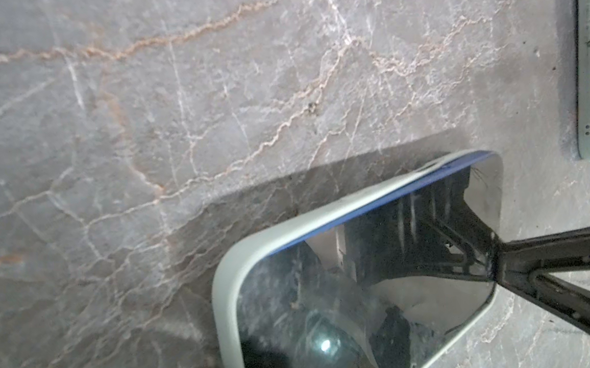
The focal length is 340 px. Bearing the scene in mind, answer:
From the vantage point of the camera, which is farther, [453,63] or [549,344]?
[549,344]

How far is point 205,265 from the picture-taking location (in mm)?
94

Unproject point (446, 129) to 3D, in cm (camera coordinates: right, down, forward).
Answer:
(7.0, -2.4, 17.3)

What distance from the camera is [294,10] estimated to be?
115 mm

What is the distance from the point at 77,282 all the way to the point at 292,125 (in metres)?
0.075

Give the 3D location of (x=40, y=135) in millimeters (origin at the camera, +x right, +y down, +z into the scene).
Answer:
(-56, -10, 69)

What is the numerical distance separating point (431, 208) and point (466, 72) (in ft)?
0.277

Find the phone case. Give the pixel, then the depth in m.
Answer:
[224,311], 0.086 m

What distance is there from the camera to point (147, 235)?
8.4cm

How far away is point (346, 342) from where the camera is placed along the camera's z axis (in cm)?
11.1

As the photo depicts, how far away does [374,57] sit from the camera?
140 mm

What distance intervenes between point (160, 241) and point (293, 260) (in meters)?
0.037

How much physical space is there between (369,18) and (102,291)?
0.128 metres

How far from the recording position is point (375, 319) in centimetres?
12.0

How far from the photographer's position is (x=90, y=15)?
0.076 metres

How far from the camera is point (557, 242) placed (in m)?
0.165

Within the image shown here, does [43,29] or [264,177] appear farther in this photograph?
[264,177]

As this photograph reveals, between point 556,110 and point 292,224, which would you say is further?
point 556,110
